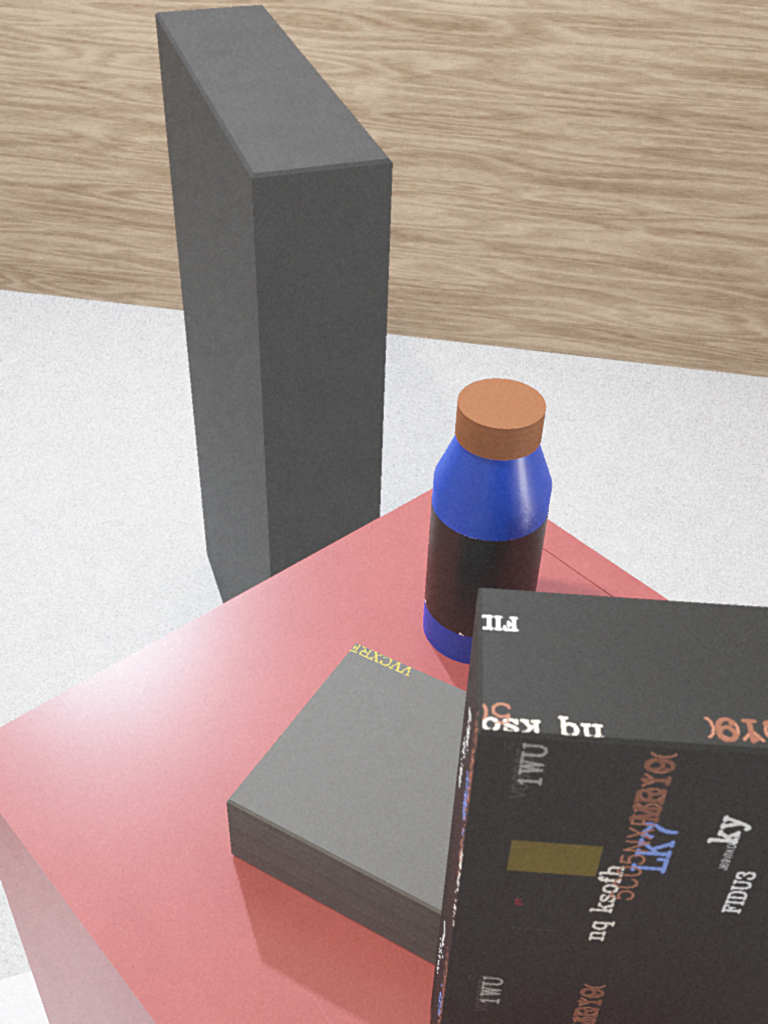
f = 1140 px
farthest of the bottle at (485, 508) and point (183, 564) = point (183, 564)
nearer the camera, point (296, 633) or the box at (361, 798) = the box at (361, 798)
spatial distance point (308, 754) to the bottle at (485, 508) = 10.1 centimetres
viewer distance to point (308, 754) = 36.5 centimetres
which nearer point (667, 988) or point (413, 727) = point (667, 988)
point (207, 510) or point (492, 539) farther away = point (207, 510)
